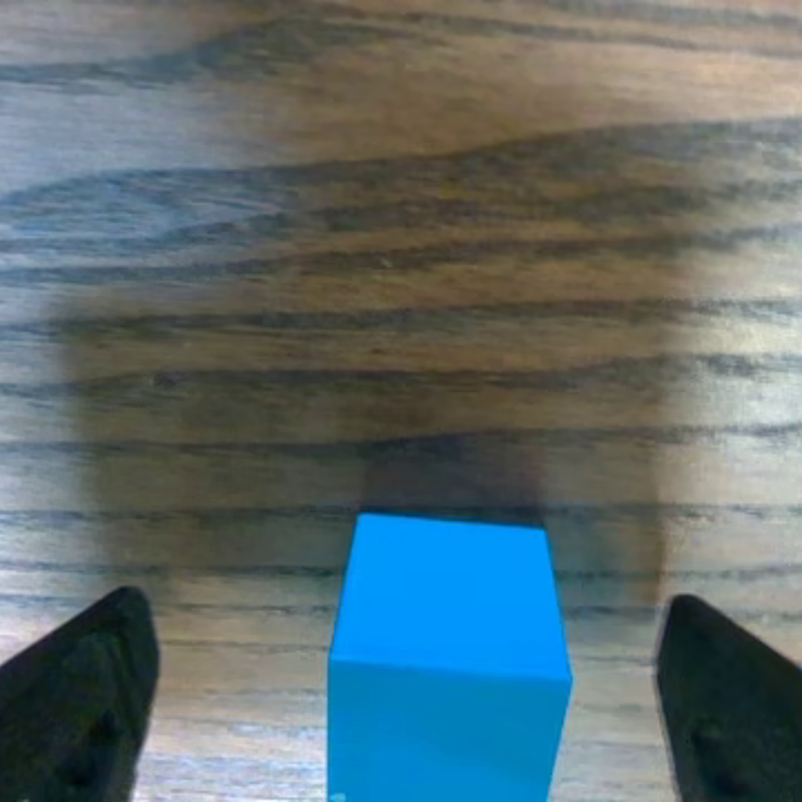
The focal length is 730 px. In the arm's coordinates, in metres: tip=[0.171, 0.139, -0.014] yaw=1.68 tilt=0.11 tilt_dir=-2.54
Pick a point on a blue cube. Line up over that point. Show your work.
Blue cube: at (448, 600)
Where the gripper would land: (404, 632)
Error right in the picture ≈ 0.006 m
Error up in the picture ≈ 0.014 m
Picture right, in the arm's axes = (cos(yaw), sin(yaw)) = (cos(1.68), sin(1.68)) = (-0.109, 0.994)
Picture up, in the arm's axes = (-sin(yaw), cos(yaw)) = (-0.994, -0.109)
Move = error right × picture right + error up × picture up = 0.006 × (-0.109, 0.994) + 0.014 × (-0.994, -0.109) = (-0.015, 0.004) m
Goal = tip + move = (0.171, 0.139) + (-0.015, 0.004) = (0.156, 0.143) m
Distance to move = √((-0.015)² + 0.004²) = 0.016 m
Already lined up (within 0.02 m)? 0.016 < 0.02, so yes
